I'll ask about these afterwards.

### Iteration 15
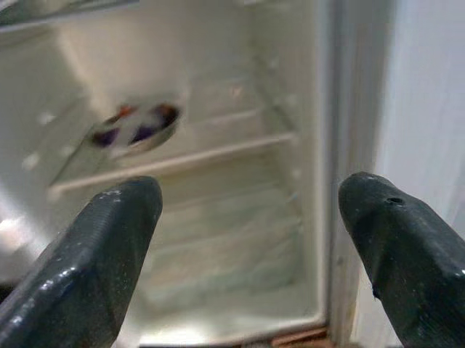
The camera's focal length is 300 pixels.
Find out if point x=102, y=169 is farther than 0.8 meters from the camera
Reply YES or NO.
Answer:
NO.

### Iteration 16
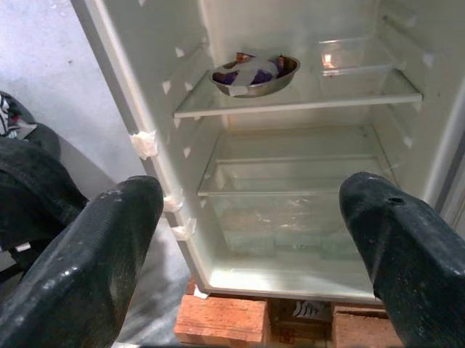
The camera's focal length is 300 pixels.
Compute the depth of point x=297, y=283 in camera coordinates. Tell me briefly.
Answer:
The camera is 0.671 meters from point x=297, y=283.
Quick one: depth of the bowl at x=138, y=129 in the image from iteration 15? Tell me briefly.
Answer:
Roughly 0.486 meters from the viewpoint.

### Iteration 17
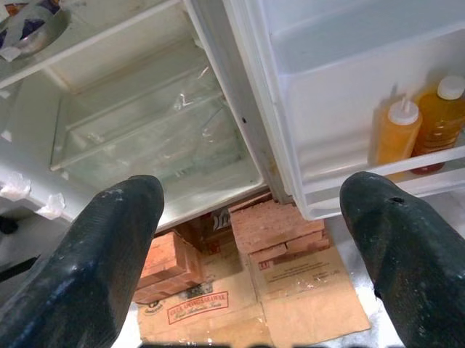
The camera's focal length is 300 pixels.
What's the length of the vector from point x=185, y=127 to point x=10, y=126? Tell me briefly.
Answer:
They're about 0.327 meters apart.
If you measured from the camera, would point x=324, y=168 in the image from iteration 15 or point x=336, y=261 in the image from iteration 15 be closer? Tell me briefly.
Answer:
Point x=324, y=168 in the image from iteration 15 is in front.
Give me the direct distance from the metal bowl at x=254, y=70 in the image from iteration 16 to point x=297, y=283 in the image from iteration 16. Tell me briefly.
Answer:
I get 0.474 meters.
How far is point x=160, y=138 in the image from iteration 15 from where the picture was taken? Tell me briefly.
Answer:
I'd estimate 0.478 meters.
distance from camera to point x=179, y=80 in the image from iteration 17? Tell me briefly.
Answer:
I'd estimate 0.668 meters.
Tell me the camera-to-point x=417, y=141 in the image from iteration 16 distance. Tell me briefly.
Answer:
Its depth is about 0.449 meters.
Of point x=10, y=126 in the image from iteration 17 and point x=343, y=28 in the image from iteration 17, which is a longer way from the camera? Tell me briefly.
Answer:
Point x=10, y=126 in the image from iteration 17 is further away.
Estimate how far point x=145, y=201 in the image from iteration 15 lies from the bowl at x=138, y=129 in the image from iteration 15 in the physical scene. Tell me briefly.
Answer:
I get 0.428 meters.
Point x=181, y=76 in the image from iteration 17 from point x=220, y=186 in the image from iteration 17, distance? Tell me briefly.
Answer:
Around 0.277 meters.
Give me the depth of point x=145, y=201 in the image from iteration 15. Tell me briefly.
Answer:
0.087 meters, roughly.
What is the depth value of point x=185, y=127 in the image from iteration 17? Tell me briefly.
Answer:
Close to 0.625 meters.
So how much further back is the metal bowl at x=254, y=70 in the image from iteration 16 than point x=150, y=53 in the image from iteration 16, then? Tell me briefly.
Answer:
Looks like 0.086 meters.
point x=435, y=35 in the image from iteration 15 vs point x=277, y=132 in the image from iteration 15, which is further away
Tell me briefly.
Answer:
Point x=277, y=132 in the image from iteration 15, it's more distant.
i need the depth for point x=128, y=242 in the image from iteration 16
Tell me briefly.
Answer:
Its depth is about 0.073 meters.
